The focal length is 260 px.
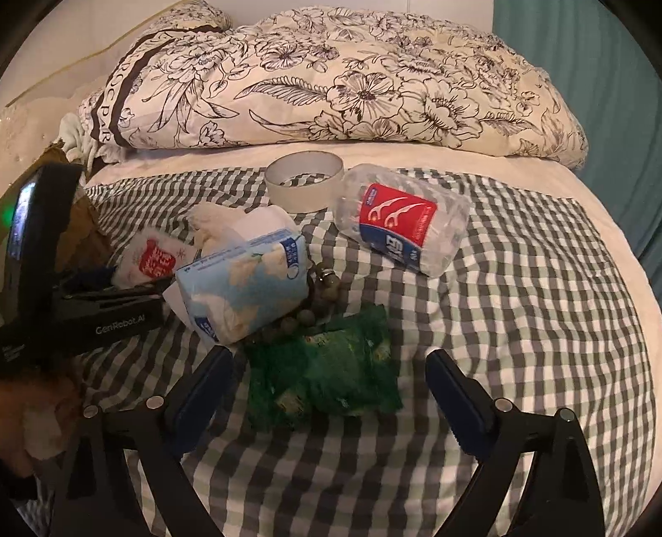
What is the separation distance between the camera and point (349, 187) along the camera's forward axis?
182 mm

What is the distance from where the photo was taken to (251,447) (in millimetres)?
108

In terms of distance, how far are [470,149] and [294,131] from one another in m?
0.27

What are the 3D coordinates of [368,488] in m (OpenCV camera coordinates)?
(0.019, 0.110, 0.093)

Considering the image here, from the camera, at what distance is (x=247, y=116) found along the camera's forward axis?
317 mm

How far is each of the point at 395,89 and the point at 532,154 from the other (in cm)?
28.7

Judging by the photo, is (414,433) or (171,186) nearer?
(414,433)

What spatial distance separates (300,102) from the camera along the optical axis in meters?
0.31

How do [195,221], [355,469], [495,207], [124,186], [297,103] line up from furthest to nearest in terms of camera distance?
[124,186]
[297,103]
[495,207]
[195,221]
[355,469]

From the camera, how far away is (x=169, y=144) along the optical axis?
0.35 m

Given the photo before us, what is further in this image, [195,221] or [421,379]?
[195,221]

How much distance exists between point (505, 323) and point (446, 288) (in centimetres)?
5.3

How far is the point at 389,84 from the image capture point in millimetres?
292

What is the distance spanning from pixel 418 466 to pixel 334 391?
64mm

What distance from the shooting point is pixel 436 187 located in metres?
0.16

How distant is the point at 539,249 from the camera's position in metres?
0.18

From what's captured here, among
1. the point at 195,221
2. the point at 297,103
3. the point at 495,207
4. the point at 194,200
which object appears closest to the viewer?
the point at 195,221

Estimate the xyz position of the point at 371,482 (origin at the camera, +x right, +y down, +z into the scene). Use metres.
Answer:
(0.020, 0.107, 0.096)

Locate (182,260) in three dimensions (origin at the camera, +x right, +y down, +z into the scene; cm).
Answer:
(-13.0, -0.8, 20.0)

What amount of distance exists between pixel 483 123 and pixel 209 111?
0.42 meters

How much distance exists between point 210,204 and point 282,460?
0.19 metres

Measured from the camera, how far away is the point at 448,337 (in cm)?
15.0

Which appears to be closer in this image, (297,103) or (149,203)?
(149,203)
